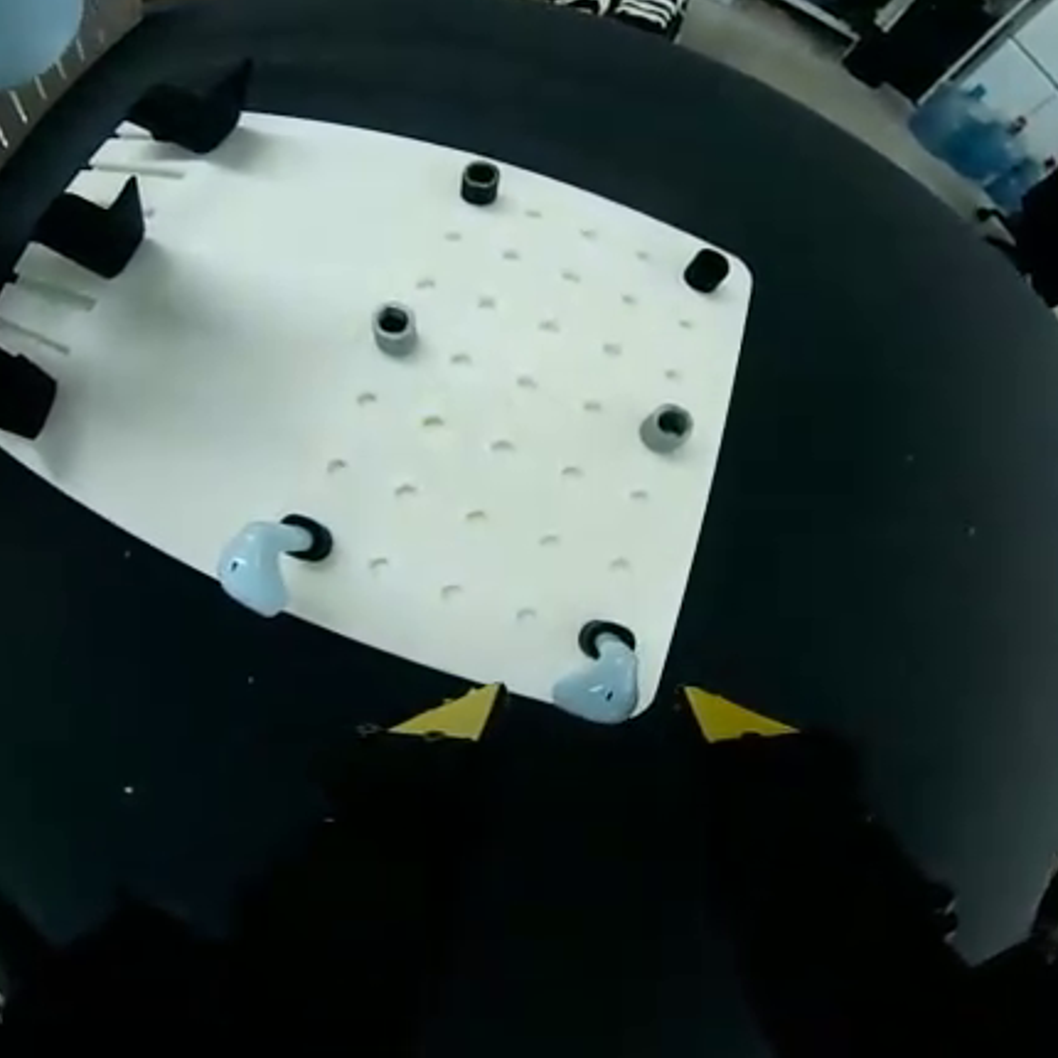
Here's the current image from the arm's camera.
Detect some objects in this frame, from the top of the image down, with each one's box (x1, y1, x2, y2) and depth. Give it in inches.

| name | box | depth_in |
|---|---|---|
| black cylinder | [460, 160, 499, 207] | 5.5 |
| black cylinder | [684, 249, 728, 293] | 6.1 |
| gray cylinder | [372, 303, 418, 357] | 5.0 |
| gray cylinder | [640, 404, 694, 453] | 5.7 |
| light blue plastic part | [217, 522, 312, 618] | 3.4 |
| light blue plastic part | [551, 632, 640, 726] | 3.9 |

